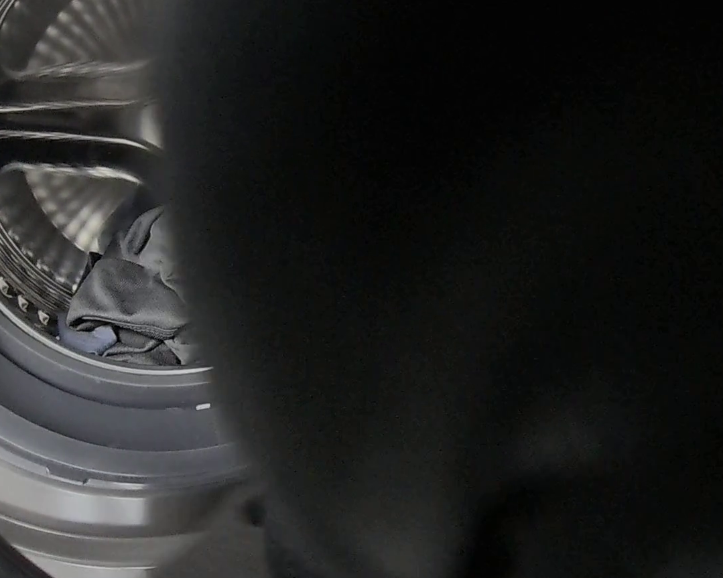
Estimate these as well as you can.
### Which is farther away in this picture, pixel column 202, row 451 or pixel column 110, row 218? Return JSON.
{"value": "pixel column 110, row 218"}

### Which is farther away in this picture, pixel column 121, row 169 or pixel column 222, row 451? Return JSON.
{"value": "pixel column 121, row 169"}

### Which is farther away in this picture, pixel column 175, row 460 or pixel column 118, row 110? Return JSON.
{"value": "pixel column 118, row 110"}

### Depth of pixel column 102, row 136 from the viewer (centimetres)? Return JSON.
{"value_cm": 30.1}

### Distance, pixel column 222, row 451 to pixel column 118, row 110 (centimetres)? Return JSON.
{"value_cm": 33.5}

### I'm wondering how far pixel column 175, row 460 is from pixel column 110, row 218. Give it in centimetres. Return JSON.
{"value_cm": 30.3}

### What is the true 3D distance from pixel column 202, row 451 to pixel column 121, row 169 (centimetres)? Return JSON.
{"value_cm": 31.0}

